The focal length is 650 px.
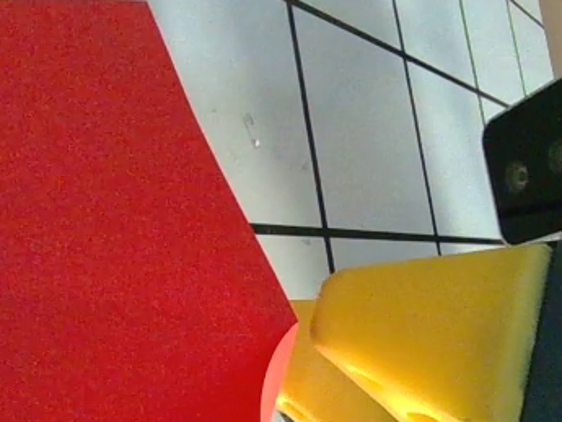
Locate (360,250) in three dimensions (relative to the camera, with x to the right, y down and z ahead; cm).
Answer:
(3.4, 1.7, 27.9)

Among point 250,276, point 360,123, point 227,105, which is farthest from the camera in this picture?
point 360,123

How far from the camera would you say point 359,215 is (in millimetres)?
284

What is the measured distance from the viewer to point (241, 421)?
156 millimetres

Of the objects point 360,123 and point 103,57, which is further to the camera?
point 360,123

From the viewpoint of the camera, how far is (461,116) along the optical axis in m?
0.404

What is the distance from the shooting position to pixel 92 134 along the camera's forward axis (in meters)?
0.173

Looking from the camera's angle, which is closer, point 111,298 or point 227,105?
point 111,298

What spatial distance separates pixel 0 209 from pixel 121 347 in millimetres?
43

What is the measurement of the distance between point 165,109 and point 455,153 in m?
0.231

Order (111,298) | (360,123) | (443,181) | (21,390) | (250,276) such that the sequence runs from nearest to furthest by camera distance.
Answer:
(21,390), (111,298), (250,276), (360,123), (443,181)

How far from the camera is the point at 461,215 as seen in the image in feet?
1.217

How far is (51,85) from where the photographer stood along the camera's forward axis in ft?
0.557

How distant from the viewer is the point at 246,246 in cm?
18.5

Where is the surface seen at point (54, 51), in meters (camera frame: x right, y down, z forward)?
(-0.061, -0.043, 0.175)

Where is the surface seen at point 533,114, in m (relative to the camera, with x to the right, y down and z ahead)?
(0.072, -0.027, 0.192)

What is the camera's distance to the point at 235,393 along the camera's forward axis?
15.9 cm

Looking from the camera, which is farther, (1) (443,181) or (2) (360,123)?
(1) (443,181)

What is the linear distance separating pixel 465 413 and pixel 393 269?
0.029 metres

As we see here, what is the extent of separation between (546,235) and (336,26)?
0.512 ft

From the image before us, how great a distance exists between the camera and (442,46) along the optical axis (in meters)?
0.405

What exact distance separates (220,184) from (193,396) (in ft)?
0.216

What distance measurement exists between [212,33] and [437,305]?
15.6 cm
